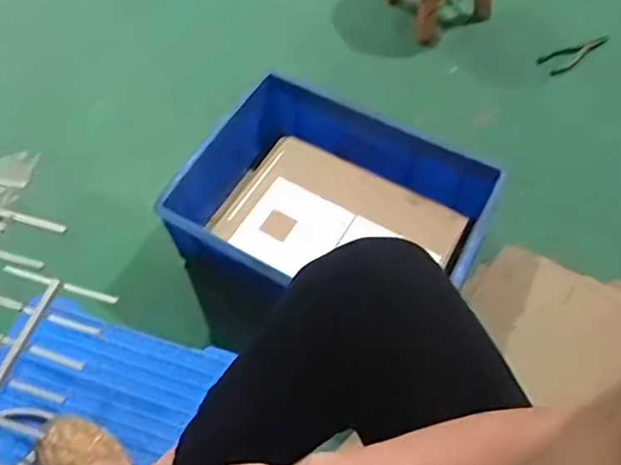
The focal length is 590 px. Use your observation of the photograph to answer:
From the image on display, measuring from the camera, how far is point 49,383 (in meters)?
0.822

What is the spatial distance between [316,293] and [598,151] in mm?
641

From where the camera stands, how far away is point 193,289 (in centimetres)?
109.0

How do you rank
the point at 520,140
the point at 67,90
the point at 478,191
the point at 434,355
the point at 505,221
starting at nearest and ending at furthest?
the point at 434,355
the point at 478,191
the point at 520,140
the point at 505,221
the point at 67,90

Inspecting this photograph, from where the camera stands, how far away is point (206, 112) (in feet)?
5.694

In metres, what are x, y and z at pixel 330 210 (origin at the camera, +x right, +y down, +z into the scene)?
(0.037, -0.041, 1.056)

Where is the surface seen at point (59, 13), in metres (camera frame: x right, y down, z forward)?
(-0.720, -0.629, 1.676)

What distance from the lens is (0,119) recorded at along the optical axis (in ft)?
5.820

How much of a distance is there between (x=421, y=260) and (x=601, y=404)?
0.949 ft

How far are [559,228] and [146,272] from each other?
0.871m

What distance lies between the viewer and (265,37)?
154.1 centimetres

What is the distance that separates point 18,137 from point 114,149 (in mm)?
286

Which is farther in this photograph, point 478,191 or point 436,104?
point 436,104

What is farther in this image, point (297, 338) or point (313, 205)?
point (313, 205)

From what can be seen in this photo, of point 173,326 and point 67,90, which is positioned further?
point 67,90

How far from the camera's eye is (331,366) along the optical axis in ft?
2.235

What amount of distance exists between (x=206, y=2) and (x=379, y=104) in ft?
1.790

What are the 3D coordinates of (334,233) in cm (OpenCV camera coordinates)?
(4.2, 0.1, 104.0)

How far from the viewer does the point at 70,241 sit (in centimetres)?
103.7

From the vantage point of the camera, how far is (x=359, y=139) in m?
1.104

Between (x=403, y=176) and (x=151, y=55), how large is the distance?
94.3cm

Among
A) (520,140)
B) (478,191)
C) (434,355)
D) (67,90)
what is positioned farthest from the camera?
(67,90)

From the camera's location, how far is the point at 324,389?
27.39 inches
